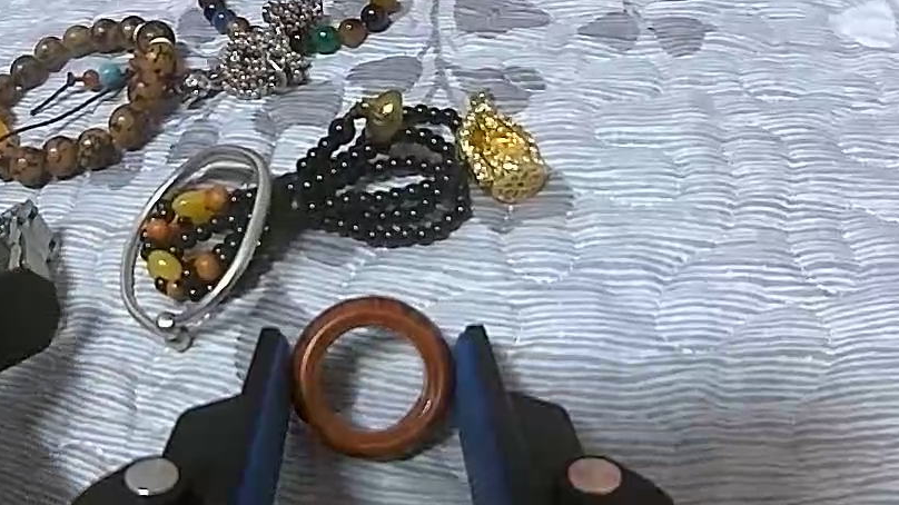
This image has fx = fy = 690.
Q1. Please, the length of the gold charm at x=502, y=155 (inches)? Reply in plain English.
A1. It's 0.9 inches long.

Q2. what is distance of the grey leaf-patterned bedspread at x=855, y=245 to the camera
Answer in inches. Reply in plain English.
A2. The camera is 4.8 inches from the grey leaf-patterned bedspread at x=855, y=245.

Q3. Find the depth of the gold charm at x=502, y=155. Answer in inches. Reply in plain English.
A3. Around 5.8 inches.

